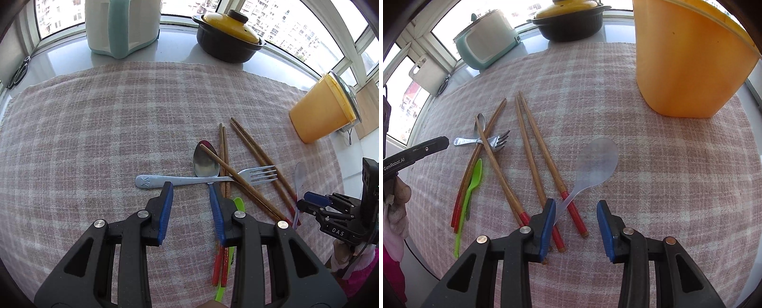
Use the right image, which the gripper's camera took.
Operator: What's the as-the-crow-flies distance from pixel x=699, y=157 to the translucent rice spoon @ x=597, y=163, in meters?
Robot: About 0.120 m.
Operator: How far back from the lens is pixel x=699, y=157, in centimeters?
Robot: About 11.8 cm.
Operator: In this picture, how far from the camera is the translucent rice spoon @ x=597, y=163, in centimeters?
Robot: About 14.3 cm.
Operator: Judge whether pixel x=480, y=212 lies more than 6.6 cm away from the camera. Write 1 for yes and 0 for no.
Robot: 1
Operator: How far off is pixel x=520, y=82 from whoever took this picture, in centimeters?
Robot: About 21.2 cm.
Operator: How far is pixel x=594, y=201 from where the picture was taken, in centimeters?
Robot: About 13.3 cm.
